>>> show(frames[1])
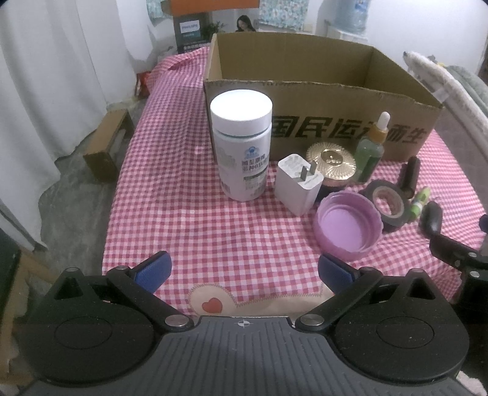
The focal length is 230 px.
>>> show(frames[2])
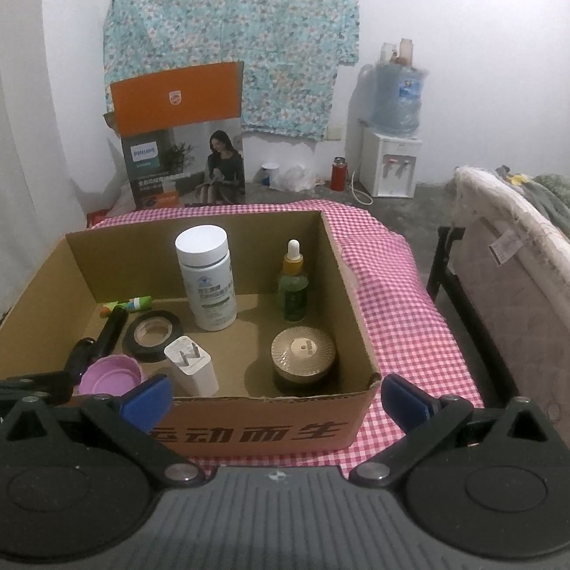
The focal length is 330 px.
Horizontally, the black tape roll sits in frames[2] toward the left.
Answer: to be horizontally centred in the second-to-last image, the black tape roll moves left.
